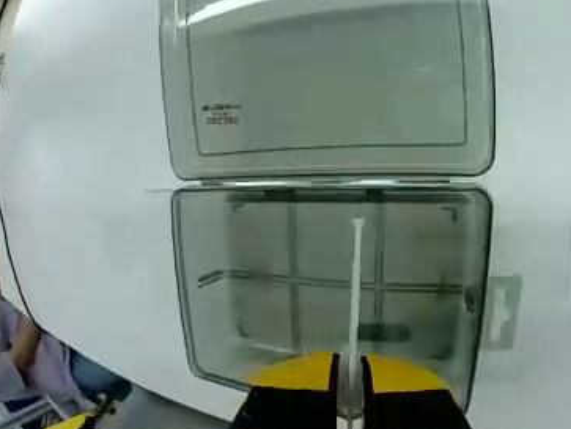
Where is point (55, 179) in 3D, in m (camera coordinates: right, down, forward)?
(-0.276, -0.038, 0.324)

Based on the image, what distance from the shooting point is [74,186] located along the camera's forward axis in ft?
0.998

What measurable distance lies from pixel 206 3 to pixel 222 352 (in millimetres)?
214

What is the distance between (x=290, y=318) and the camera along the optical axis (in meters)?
0.209

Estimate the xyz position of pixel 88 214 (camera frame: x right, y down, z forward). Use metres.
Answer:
(-0.201, 0.001, 0.294)

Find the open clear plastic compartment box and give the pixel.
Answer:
(327,310)

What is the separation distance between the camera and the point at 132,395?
0.942 feet

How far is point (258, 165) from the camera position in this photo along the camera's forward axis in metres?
0.171

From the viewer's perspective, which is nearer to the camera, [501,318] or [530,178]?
[501,318]

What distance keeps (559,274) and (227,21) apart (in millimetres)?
232

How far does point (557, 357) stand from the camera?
141mm

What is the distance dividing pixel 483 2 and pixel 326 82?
81 millimetres

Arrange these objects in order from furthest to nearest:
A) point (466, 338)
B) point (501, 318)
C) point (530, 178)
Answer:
point (466, 338) → point (530, 178) → point (501, 318)

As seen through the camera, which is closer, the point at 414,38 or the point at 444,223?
the point at 414,38

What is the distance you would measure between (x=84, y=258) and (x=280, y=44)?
0.969 feet

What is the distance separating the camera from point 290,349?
8.30 inches

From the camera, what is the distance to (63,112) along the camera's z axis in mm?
312

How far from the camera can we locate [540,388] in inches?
5.73
